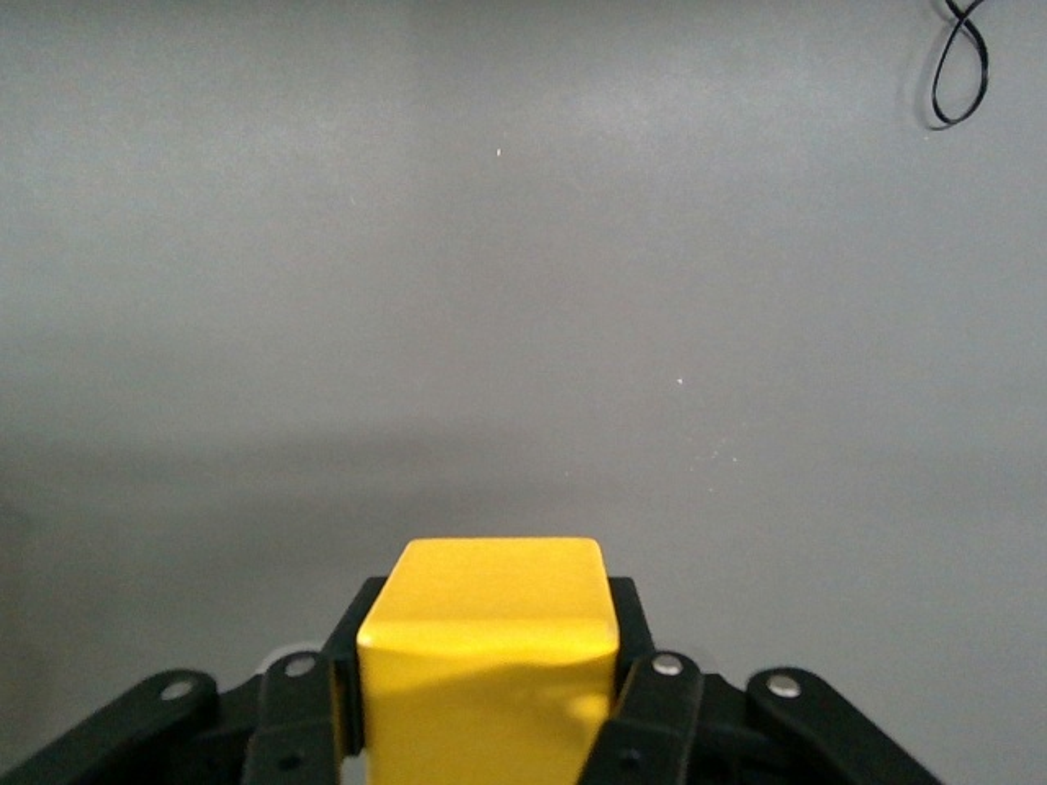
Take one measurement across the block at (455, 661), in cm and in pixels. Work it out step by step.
Real size ~ 4.8 cm
Endpoints: (359, 661), (617, 661)
Size in the image = 617 - 359 = 258 px
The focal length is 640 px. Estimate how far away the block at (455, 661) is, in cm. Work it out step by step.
Depth = focal length * real size / size in the image = 640 * 4.8 / 258 = 11.9 cm
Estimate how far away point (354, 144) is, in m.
0.489
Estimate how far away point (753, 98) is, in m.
0.474
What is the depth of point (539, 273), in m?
0.510
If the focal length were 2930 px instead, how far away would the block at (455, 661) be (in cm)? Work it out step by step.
Depth = focal length * real size / size in the image = 2930 * 4.8 / 258 = 54.5 cm
